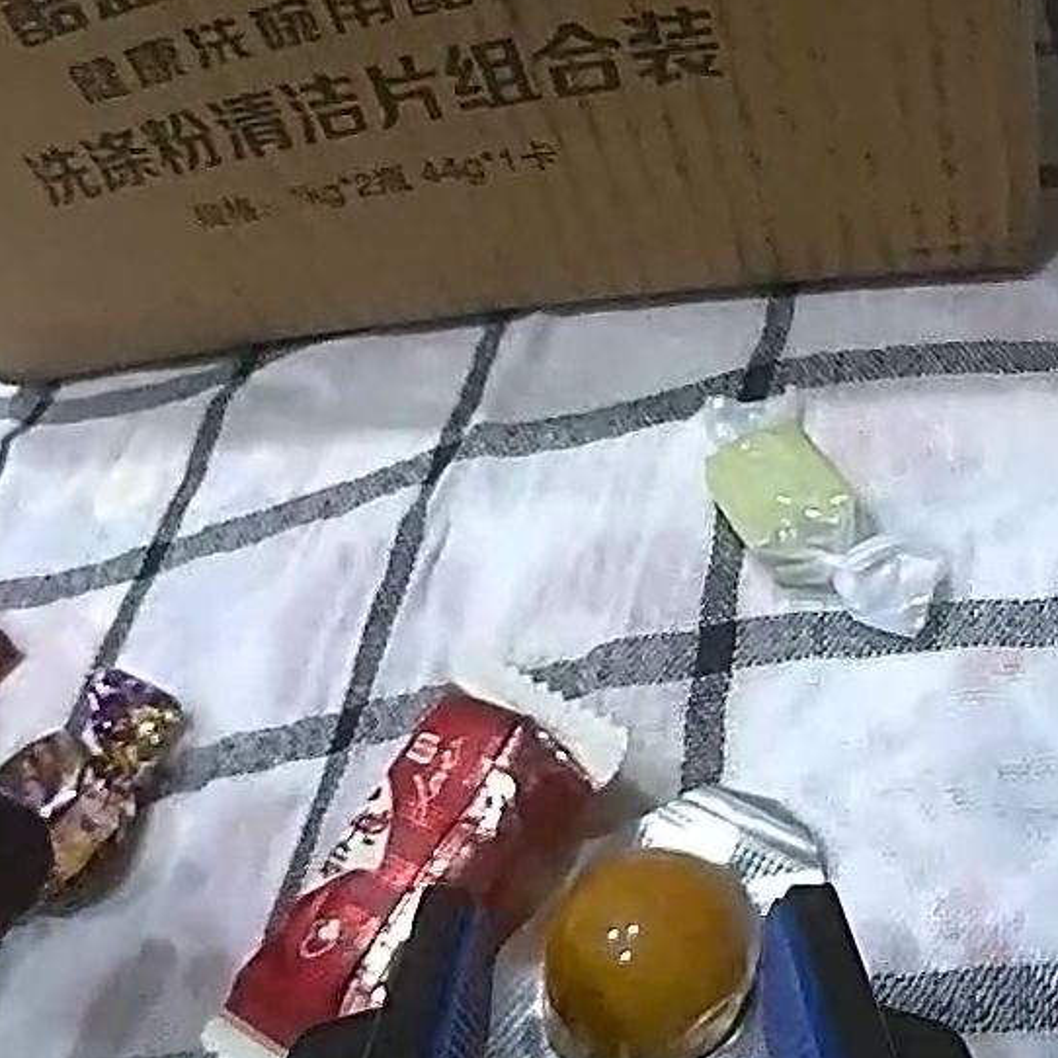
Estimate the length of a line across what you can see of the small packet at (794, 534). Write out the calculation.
Physical size: about 1.7 cm
Edges: (759, 566), (851, 484)
Size in the image = sqrt((851 - 759)^2 + (566 - 484)^2) = 123 px
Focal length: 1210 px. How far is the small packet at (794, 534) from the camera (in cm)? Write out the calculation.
Distance = focal length * physical size / size in the image = 1210 * 1.7 / 123 = 16.7 cm
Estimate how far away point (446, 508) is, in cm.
20.1
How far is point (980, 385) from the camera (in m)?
0.187
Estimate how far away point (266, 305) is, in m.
0.228
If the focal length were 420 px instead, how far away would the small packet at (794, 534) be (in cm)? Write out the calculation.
Distance = focal length * physical size / size in the image = 420 * 1.7 / 123 = 5.8 cm
